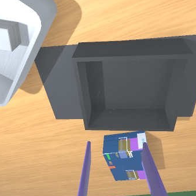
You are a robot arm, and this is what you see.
**In this image, is the box at (125,155) less than 30 inches from the tips of the fingers? Write 1 for yes and 0 for no.**
1

**tool tip to the bin at (132,83), distance please
Report lengths in inches. Roughly is fine.**
That's about 11 inches.

